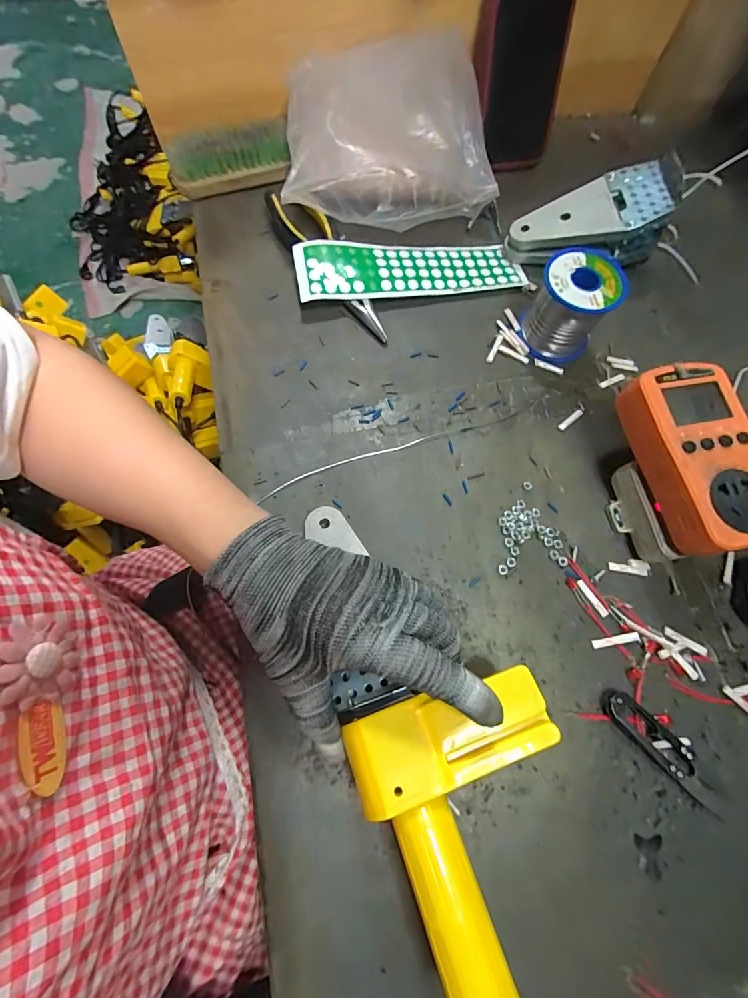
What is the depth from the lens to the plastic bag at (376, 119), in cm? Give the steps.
Edge pixels: (280, 192), (498, 190)
Real size across the line of sight ≈ 21.2 cm
Apparent size = √((498 − 280)² + (192 − 190)²) = 218 px
Focal length ≈ 410 px
Depth = focal length × real size / apparent size = 410 × 21.2 / 218 = 39.9 cm
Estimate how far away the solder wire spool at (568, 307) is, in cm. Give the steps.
Edge pixels: (608, 254), (530, 352)
Real size across the line of sight ≈ 10.9 cm
Apparent size = √((608 − 530)² + (352 − 254)²) = 125 px
Depth = focal length × real size / apparent size = 410 × 10.9 / 125 = 35.8 cm
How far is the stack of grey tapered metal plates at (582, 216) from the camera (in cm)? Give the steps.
Edge pixels: (506, 250), (682, 190)
Real size across the line of sight ≈ 18.5 cm
Apparent size = √((682 − 506)² + (250 − 190)²) = 186 px
Depth = focal length × real size / apparent size = 410 × 18.5 / 186 = 40.8 cm
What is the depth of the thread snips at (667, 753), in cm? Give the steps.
Edge pixels: (600, 700), (721, 816)
Real size across the line of sight ≈ 11.0 cm
Apparent size = √((721 − 600)² + (816 − 700)²) = 168 px
Depth = focal length × real size / apparent size = 410 × 11.0 / 168 = 26.8 cm
